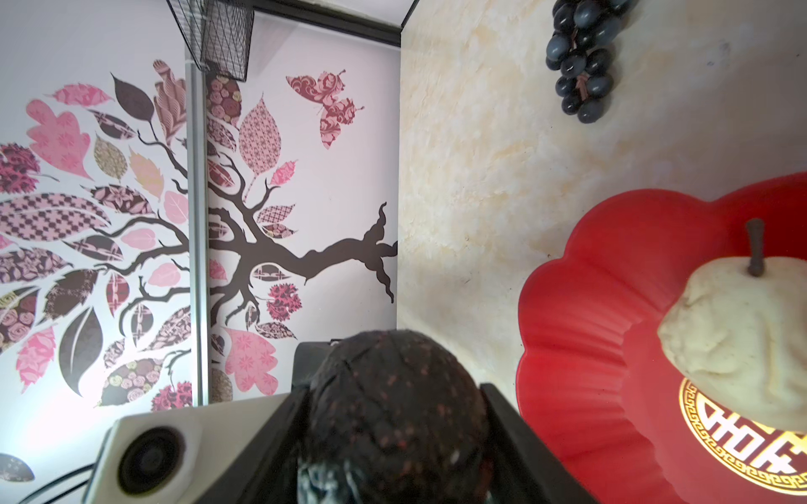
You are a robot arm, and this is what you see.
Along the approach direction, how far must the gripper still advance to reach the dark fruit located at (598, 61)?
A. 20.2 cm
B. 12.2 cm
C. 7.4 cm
A

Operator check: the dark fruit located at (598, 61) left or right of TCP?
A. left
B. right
B

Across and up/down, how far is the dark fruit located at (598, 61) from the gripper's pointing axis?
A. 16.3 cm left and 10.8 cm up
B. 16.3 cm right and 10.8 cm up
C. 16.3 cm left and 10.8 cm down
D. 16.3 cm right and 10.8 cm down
B

